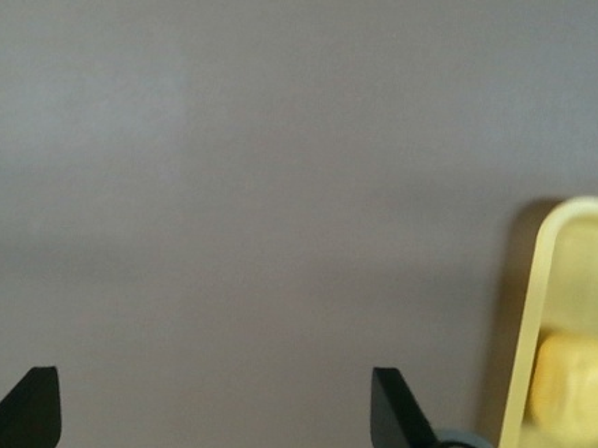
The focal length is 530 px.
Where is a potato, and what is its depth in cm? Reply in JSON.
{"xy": [576, 381], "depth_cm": 43.0}
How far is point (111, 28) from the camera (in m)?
0.482
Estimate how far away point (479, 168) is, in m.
0.450
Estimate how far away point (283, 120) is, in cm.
46.9
